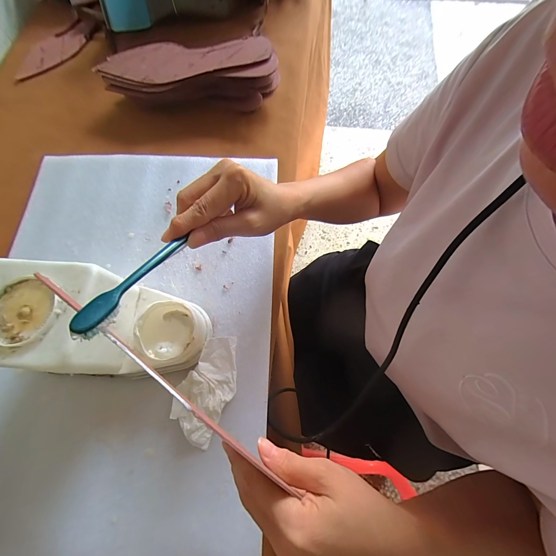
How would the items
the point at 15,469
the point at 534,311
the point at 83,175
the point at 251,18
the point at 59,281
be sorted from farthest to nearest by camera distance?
the point at 251,18, the point at 83,175, the point at 15,469, the point at 59,281, the point at 534,311

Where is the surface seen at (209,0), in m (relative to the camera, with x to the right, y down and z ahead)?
(-0.124, -0.501, 0.487)

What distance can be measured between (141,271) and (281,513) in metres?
0.179

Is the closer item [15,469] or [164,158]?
[15,469]

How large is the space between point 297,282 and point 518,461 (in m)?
0.405

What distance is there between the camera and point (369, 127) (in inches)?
51.39

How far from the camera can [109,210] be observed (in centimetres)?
38.7

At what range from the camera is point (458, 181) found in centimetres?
20.4

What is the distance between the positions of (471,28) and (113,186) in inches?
75.62

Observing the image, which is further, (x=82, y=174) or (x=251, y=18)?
(x=251, y=18)

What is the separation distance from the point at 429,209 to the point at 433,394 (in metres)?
0.153

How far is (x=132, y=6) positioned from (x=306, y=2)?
1.145 feet

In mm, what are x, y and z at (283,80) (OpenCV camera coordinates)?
(10, -342, 466)

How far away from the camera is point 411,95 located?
1.308m

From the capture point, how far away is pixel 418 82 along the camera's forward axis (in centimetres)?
132.1

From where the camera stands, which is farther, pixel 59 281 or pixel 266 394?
pixel 266 394

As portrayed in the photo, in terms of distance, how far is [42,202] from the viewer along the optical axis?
1.245 ft

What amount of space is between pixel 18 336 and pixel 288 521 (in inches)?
9.92

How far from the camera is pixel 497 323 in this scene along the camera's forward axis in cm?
16.6

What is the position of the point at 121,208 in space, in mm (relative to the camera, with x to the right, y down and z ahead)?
(-226, -101, 389)

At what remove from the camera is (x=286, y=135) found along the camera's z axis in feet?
1.495

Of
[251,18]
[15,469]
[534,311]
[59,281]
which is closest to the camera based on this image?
[534,311]

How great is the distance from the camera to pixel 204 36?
530 millimetres
